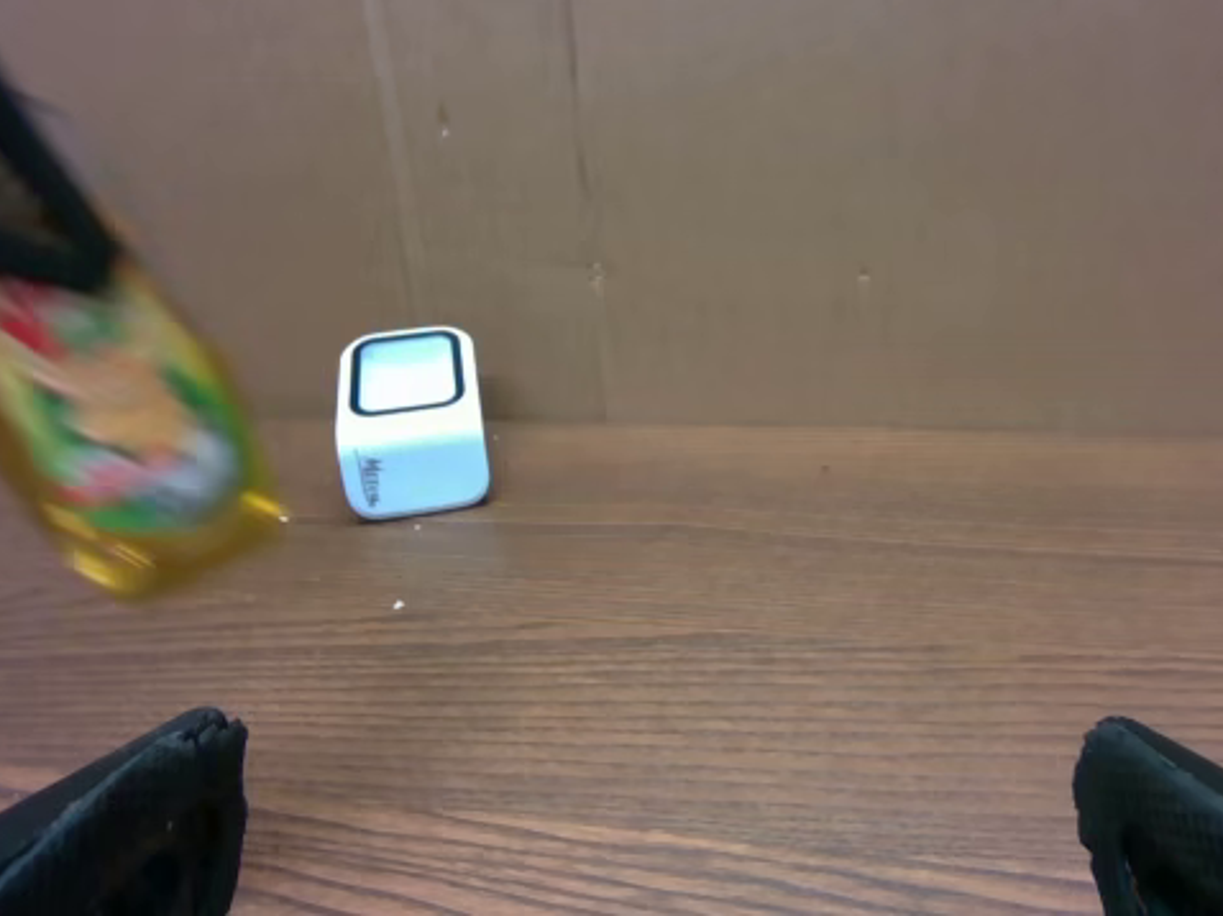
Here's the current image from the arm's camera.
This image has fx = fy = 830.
Should the bottle at pixel (113, 456) go left or right if it is to be horizontally centred in this photo?

right

For grasp planning: is the width of the white barcode scanner at pixel (413, 420) more than 5 cm? Write 1 for yes and 0 for no.

1

Does moving the white barcode scanner at pixel (413, 420) to where the bottle at pixel (113, 456) is mean moving it farther from the camera or closer to the camera?

closer

